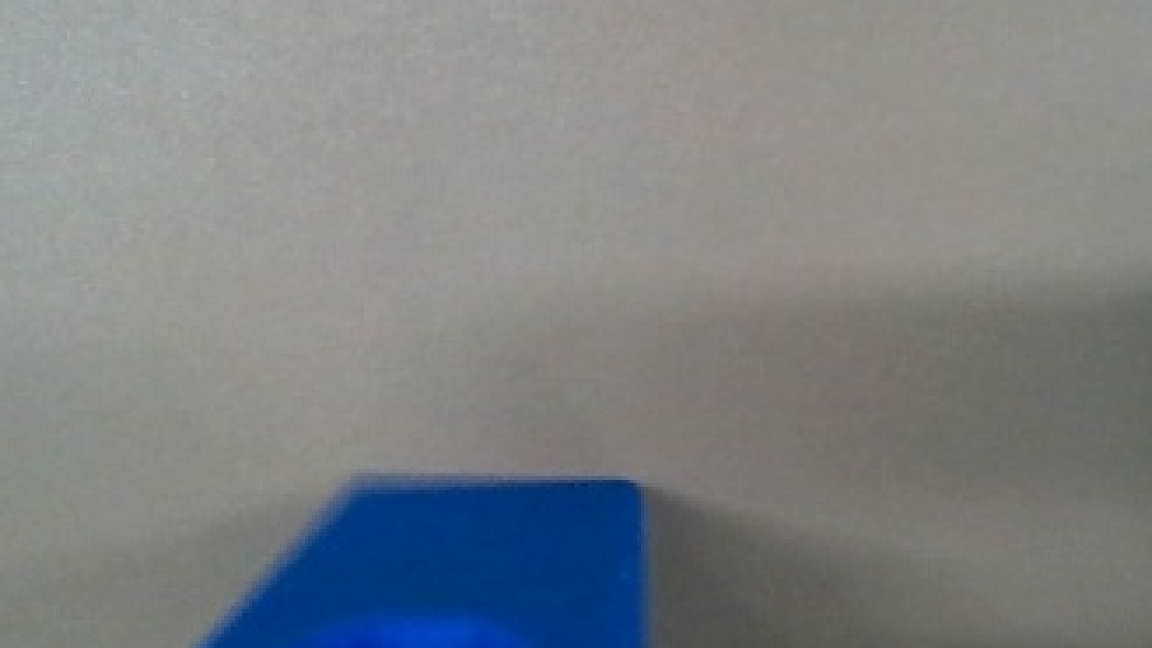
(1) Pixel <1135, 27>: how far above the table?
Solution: 0.0 centimeters
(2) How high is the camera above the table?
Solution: 20.4 centimeters
